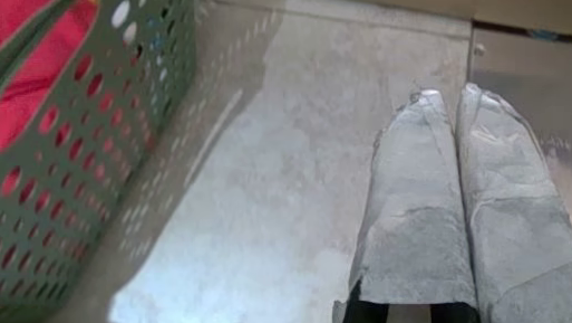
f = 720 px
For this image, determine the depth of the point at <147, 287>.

The point at <147, 287> sits about 674mm away.

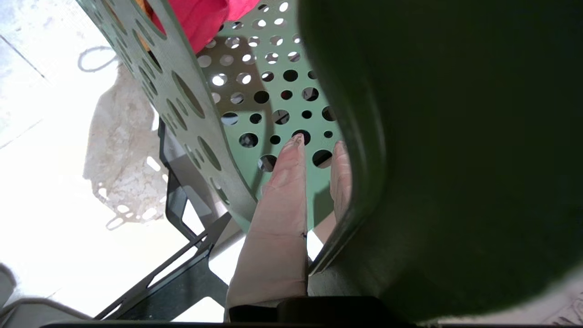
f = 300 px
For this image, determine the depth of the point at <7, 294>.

The point at <7, 294> sits about 741mm away.

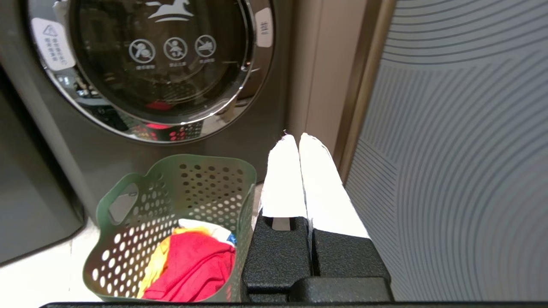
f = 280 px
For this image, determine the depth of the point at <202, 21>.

The point at <202, 21> sits about 668mm away.

